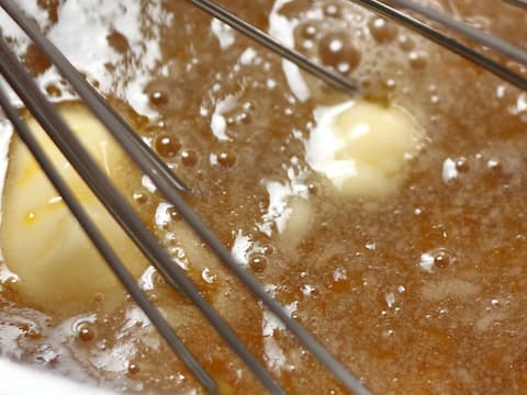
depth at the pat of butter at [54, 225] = 10.0 in.
